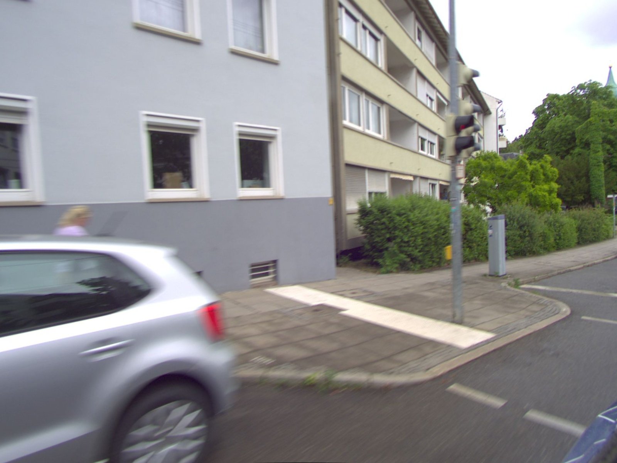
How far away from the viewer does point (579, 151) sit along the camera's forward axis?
45.9m

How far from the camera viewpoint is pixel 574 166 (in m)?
41.7

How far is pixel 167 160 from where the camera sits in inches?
463

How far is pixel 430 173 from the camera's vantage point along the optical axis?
22172 mm

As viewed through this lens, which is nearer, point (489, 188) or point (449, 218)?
point (449, 218)

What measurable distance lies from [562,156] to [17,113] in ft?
172

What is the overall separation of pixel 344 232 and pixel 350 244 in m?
0.57

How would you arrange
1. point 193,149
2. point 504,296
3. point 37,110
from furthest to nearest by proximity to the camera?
point 504,296, point 193,149, point 37,110

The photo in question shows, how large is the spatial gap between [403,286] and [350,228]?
424 centimetres

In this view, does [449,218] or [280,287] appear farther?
[449,218]

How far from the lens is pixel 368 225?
11.5m

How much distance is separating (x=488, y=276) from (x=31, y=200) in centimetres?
1060

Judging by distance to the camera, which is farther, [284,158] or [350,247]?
[350,247]

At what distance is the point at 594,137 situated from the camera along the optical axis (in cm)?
4009

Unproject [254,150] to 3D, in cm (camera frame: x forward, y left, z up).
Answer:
(1094, 154, 224)

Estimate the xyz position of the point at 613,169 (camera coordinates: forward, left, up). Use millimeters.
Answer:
(42303, -33415, 6535)

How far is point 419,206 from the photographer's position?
38.2 feet

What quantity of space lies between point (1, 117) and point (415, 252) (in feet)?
31.9

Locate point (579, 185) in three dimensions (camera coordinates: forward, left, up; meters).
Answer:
(40.51, -28.45, 4.67)

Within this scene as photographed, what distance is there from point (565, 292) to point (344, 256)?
5.97 metres

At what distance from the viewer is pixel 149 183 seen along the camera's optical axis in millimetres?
6782

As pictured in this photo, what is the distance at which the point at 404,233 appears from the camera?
1092 cm

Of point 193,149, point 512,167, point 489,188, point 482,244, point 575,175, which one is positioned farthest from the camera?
point 575,175
